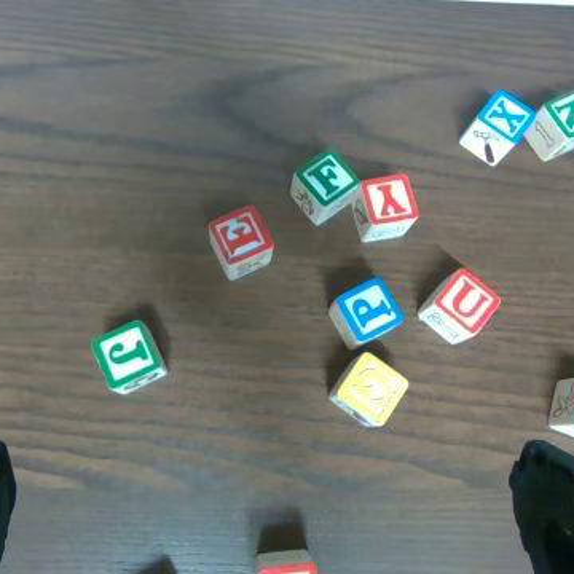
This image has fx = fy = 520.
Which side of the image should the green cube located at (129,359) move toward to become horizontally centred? right
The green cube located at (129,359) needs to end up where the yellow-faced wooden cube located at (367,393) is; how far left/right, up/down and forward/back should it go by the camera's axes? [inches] 5.1 right / 0.7 down / 0.0 forward
